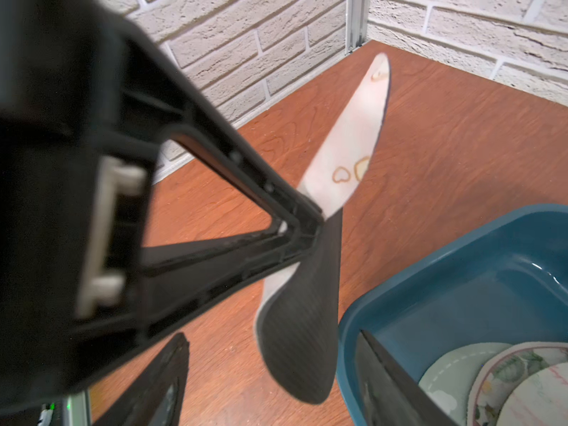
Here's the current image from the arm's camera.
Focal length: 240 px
### Is pixel (192, 219) at less than 30 centimetres from the camera?
A: Yes
B: No
B

### How far is pixel (422, 339) away from pixel (497, 126)?
A: 30 centimetres
B: 75 centimetres
C: 19 centimetres
D: 47 centimetres
A

### Determine whether pixel (497, 126) is positioned farther from the camera than pixel (331, 397).
A: No
B: Yes
B

### What's the distance from my viewpoint to pixel (299, 128)?
A: 87 centimetres
B: 42 centimetres
B

### Report the depth value at pixel (388, 311).
A: 13 centimetres
B: 47 centimetres
C: 90 centimetres
D: 25 centimetres
D

